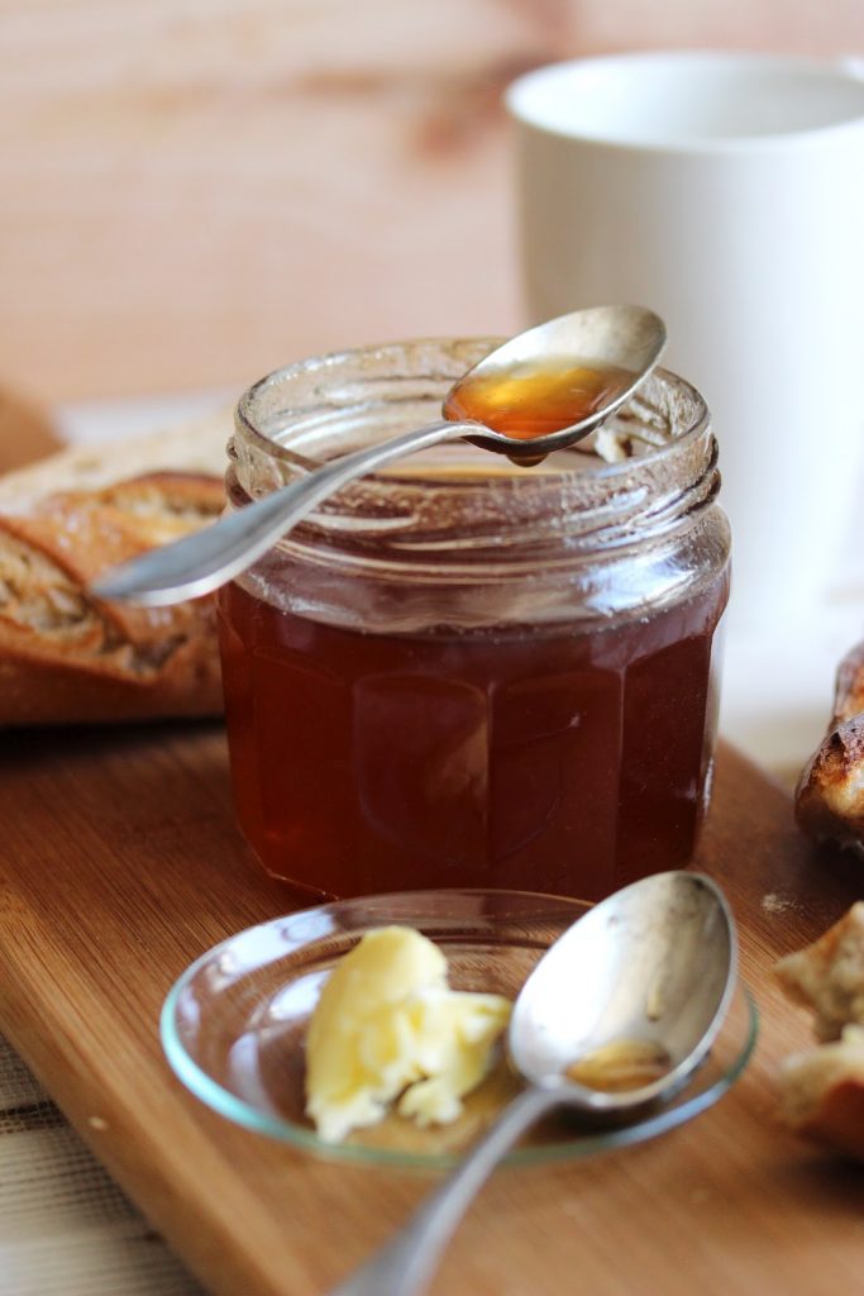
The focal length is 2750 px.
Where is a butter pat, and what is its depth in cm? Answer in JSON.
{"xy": [396, 1035], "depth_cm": 40.2}
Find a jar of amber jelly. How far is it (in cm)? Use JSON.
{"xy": [472, 642], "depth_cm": 43.5}
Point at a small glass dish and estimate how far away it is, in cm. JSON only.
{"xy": [285, 984], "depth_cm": 42.8}
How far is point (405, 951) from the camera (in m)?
0.408
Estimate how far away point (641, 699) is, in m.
0.451
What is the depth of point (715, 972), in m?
0.416
